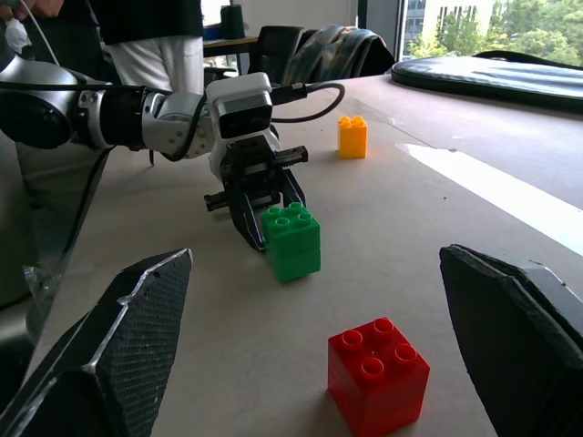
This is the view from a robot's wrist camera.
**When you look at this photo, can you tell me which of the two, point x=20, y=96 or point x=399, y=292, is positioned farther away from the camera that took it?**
point x=20, y=96

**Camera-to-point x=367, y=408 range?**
roughly 13.8 centimetres

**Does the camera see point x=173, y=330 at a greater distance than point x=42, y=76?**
no

